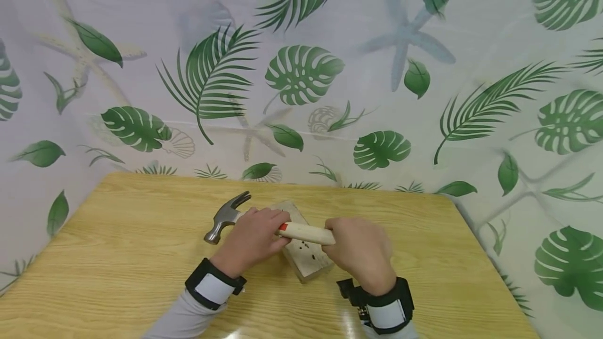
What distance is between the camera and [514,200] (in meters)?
0.554

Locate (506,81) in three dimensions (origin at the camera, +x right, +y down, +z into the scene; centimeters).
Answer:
(42.6, -19.3, 48.8)

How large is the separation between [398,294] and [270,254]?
0.197 m

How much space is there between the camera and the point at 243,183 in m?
0.712

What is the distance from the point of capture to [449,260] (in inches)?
22.44

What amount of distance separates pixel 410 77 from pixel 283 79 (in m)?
0.247

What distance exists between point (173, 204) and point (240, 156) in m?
0.217

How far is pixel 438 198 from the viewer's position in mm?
737

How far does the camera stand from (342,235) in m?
0.365

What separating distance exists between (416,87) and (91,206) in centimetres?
80.4

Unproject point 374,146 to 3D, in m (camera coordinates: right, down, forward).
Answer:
(0.201, -0.062, 0.605)

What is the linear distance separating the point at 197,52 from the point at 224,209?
0.330 metres

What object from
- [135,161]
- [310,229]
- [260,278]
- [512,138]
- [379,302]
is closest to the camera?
[379,302]

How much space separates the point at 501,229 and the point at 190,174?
0.806m

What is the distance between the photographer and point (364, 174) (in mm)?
685

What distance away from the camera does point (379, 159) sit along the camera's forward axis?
0.641 metres

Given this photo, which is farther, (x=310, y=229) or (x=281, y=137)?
(x=281, y=137)

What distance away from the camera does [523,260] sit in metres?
0.520

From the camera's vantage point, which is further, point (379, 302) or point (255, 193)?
point (255, 193)

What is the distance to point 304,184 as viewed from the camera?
72.5 cm

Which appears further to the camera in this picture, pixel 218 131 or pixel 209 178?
pixel 209 178

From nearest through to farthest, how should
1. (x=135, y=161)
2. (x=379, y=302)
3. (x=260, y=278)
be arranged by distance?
1. (x=379, y=302)
2. (x=260, y=278)
3. (x=135, y=161)

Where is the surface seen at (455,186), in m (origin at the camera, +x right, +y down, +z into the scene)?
(0.469, 0.057, 0.705)
